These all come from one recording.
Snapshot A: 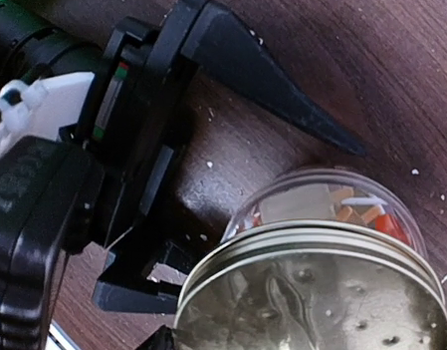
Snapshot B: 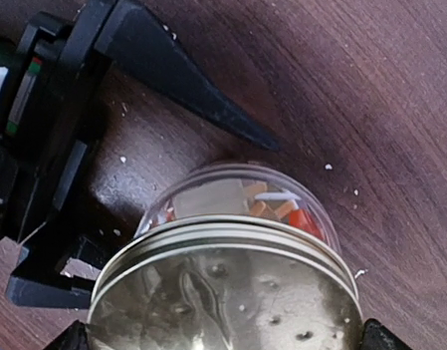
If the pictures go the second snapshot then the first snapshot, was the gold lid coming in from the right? no
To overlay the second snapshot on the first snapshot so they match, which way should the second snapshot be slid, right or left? right
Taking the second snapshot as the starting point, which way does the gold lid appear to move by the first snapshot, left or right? right
